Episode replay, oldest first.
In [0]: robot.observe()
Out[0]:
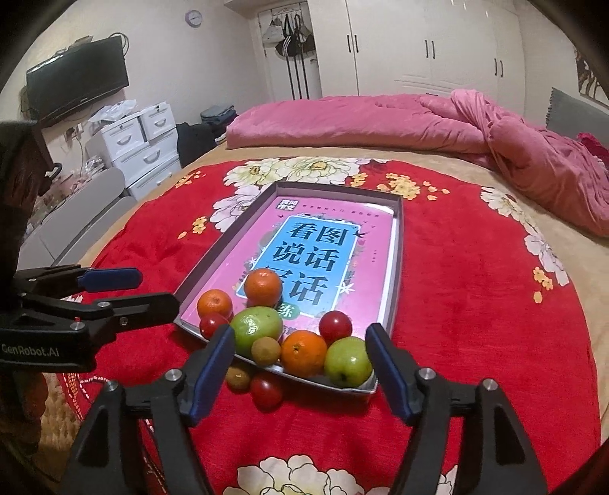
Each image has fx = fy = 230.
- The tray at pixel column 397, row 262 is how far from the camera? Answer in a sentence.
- Looking through the camera, the tray at pixel column 397, row 262 is about 253 millimetres away.
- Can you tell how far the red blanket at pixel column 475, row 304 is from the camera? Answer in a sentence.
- The red blanket at pixel column 475, row 304 is at a depth of 215 millimetres.
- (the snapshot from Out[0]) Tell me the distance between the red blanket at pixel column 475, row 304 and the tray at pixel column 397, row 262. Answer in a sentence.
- The Euclidean distance from the red blanket at pixel column 475, row 304 to the tray at pixel column 397, row 262 measures 111 millimetres.
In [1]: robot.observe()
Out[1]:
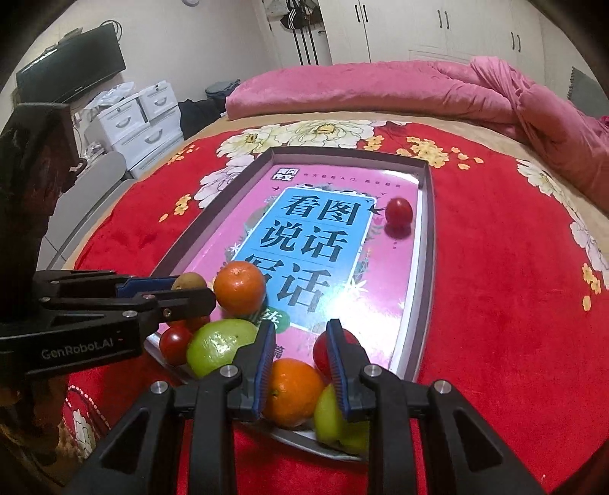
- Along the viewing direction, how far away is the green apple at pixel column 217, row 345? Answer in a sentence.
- The green apple at pixel column 217, row 345 appears at a camera distance of 131 millimetres.
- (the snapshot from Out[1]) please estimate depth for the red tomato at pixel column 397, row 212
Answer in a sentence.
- The distance from the camera to the red tomato at pixel column 397, row 212 comes out to 199 millimetres.
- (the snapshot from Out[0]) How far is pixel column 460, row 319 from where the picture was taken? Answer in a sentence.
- The z-distance from the camera to pixel column 460, row 319 is 208 millimetres.
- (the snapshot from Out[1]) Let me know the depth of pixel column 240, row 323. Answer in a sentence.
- The camera is separated from pixel column 240, row 323 by 148 millimetres.
